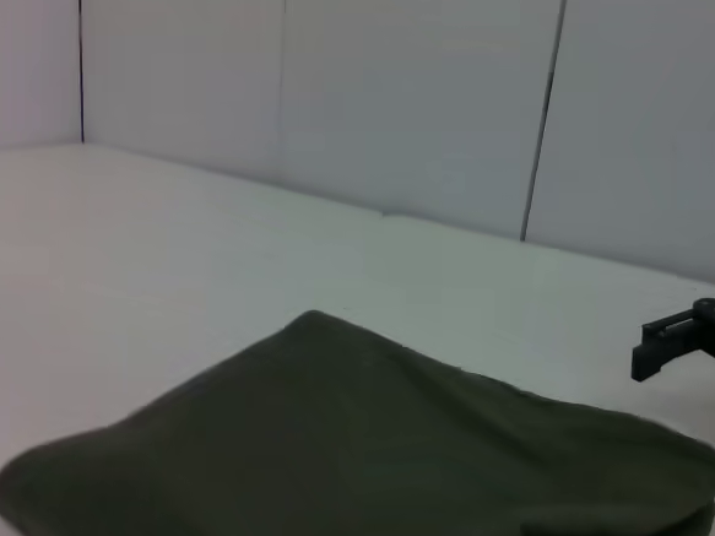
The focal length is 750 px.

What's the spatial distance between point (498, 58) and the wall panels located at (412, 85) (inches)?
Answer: 4.5
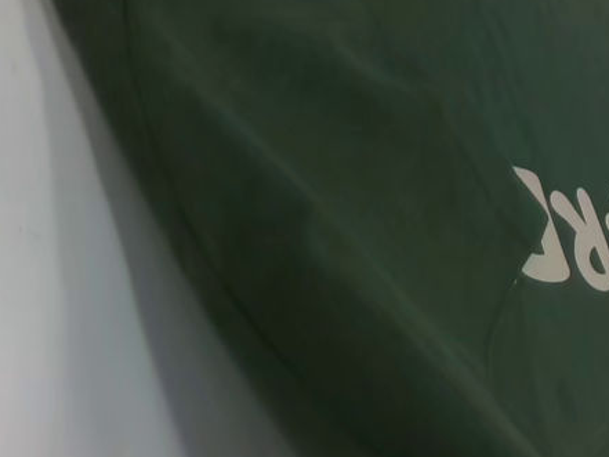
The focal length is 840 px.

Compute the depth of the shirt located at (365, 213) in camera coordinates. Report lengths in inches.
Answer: 11.4
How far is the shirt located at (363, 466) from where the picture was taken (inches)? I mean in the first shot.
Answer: 15.2
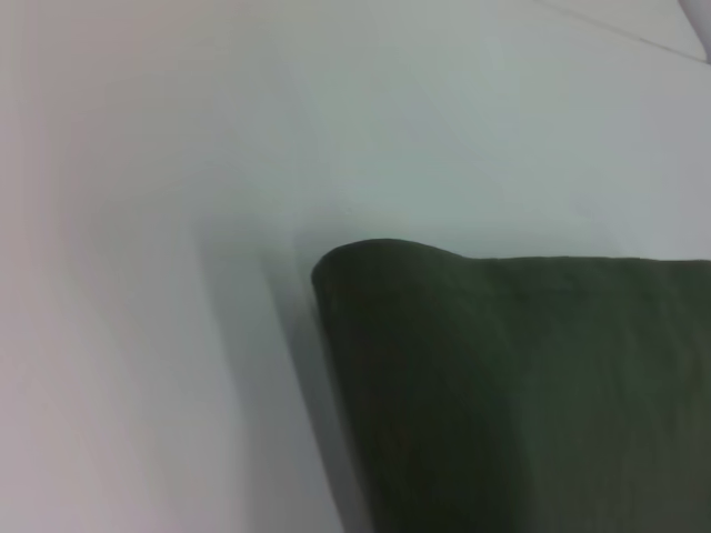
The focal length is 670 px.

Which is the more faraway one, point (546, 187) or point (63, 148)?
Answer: point (546, 187)
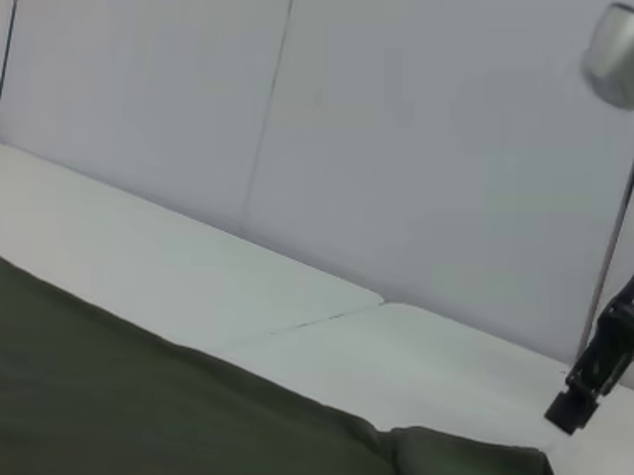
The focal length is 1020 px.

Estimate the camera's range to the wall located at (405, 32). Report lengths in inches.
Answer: 38.2
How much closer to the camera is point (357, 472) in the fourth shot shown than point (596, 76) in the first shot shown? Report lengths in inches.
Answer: 8.7
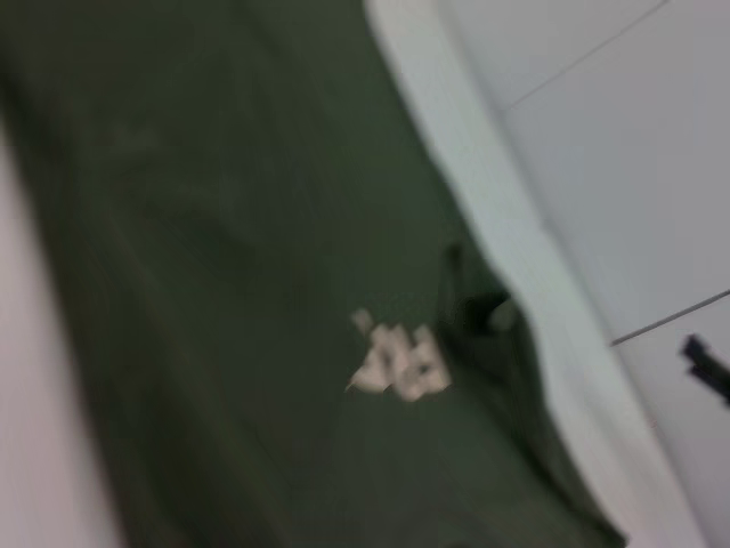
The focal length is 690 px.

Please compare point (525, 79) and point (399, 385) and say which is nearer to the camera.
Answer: point (399, 385)
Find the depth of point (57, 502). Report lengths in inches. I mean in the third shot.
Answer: 6.3
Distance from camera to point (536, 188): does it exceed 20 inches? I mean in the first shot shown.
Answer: Yes
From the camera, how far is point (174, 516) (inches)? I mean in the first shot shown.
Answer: 13.2
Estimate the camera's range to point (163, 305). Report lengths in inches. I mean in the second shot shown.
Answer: 9.0
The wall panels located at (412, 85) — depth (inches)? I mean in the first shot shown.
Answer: 36.5
